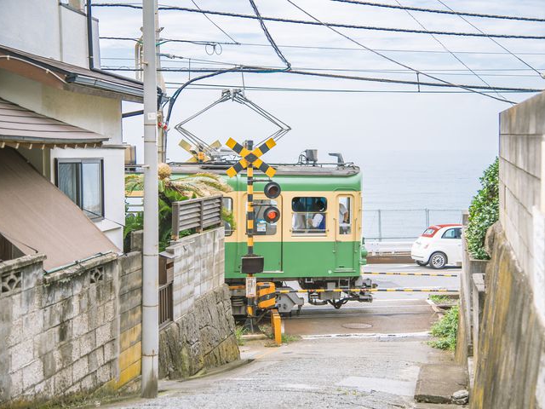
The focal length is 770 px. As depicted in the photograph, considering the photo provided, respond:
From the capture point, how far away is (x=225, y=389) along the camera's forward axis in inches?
389

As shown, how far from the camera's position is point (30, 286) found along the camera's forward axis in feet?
24.3

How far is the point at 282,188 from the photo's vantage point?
19170mm

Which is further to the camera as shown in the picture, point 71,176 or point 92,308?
point 71,176

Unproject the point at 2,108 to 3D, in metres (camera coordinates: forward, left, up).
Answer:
(9.39, 3.25, 1.16)

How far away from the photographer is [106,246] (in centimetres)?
966

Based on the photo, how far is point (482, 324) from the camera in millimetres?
8224

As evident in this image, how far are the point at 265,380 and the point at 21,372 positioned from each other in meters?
4.57

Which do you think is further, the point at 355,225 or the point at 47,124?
the point at 355,225

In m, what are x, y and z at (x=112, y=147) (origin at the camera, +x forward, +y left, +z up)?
(12.56, 2.58, 0.92)

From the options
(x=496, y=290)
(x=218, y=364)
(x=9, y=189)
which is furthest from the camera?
(x=218, y=364)

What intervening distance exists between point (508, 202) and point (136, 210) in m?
9.32

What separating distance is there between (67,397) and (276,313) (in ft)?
33.5

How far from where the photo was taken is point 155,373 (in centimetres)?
1006

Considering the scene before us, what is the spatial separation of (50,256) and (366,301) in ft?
41.6

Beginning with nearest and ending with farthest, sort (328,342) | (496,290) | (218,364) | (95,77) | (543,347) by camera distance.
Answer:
(543,347)
(496,290)
(95,77)
(218,364)
(328,342)

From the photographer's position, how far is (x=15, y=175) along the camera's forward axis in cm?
935

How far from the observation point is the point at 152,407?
8.07 metres

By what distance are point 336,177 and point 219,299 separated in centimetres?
552

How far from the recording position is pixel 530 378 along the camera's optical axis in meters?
4.53

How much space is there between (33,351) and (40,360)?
19 cm

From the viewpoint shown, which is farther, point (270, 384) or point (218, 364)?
point (218, 364)

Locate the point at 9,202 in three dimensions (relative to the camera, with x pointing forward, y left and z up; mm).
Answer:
(8648, 2918, 24)
